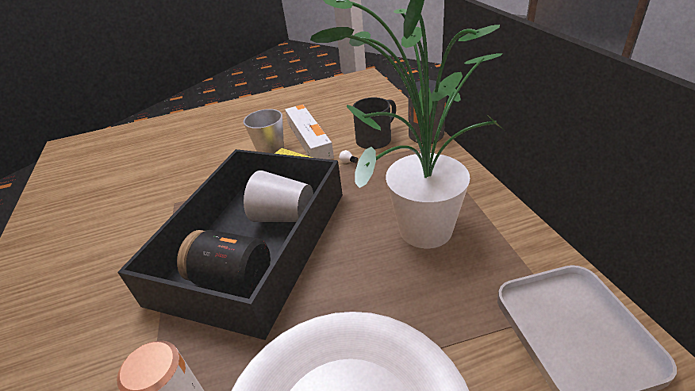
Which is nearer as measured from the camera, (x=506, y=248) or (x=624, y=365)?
(x=624, y=365)

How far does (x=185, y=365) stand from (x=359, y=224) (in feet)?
1.172

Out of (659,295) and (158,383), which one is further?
(659,295)

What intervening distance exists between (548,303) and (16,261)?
0.826 metres

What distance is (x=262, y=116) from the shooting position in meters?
0.871

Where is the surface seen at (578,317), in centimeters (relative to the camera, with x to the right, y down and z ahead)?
(28.3, 14.9, 50.5)

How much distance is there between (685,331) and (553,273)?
38.0cm

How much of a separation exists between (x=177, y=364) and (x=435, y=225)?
364mm

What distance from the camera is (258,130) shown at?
2.655 ft

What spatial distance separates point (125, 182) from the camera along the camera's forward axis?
850mm

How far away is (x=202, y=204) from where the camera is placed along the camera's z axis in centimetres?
68.0

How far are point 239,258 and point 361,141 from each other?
40.9 cm

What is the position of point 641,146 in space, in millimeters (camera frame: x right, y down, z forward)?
(500, -84, 701)

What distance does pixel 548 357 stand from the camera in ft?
1.543

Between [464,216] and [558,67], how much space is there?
1.327ft

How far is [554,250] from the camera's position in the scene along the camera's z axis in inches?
23.57

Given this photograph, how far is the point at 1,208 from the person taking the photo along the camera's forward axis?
229.2 cm

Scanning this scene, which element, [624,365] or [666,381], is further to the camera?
[624,365]

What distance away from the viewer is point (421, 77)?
0.534 m

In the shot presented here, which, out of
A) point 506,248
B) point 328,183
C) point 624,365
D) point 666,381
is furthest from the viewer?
point 328,183

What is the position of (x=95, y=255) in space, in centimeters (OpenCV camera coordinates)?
(-41.5, 9.9, 68.5)

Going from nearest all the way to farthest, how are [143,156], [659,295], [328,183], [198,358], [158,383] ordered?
[158,383] → [198,358] → [328,183] → [659,295] → [143,156]

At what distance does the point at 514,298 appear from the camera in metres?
0.535
